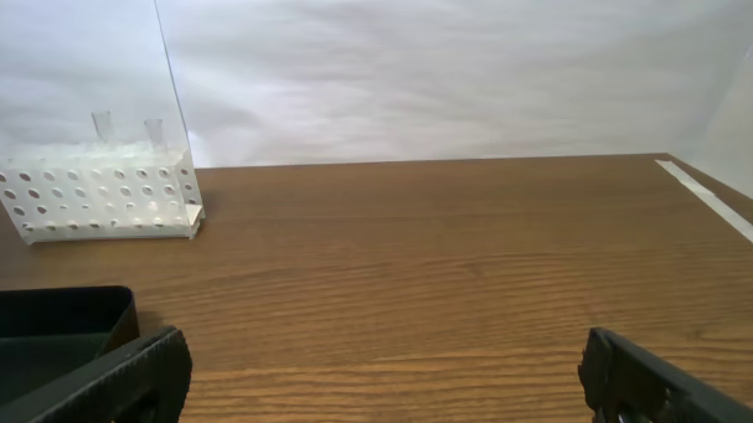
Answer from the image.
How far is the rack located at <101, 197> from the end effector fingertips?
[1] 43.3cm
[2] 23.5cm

1

